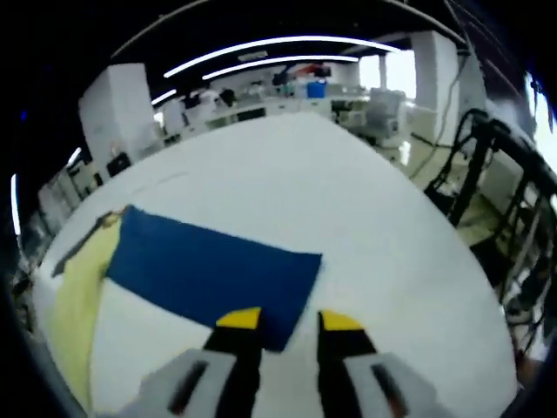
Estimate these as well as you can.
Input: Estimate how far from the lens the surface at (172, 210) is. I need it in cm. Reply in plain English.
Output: The surface at (172, 210) is at a depth of 27.1 cm.
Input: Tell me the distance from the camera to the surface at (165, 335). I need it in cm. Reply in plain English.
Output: In this image, the depth of the surface at (165, 335) is roughly 11.4 cm.
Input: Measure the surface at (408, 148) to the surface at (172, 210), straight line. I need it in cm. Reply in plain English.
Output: Between the surface at (408, 148) and the surface at (172, 210), the distance is 335.4 cm.
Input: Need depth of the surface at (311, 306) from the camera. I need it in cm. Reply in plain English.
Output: The depth of the surface at (311, 306) is 12.8 cm.
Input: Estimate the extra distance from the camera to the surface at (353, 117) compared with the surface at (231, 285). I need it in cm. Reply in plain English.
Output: From the viewpoint, the surface at (353, 117) is farther than the surface at (231, 285) by approximately 185.7 cm.
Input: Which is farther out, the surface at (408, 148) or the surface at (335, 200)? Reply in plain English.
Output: Between the surface at (408, 148) and the surface at (335, 200), the object deeper in the scene is the surface at (408, 148).
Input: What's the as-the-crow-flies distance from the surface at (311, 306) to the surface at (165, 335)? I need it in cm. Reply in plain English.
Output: Straight-line distance, the surface at (311, 306) to the surface at (165, 335): 13.4 cm.
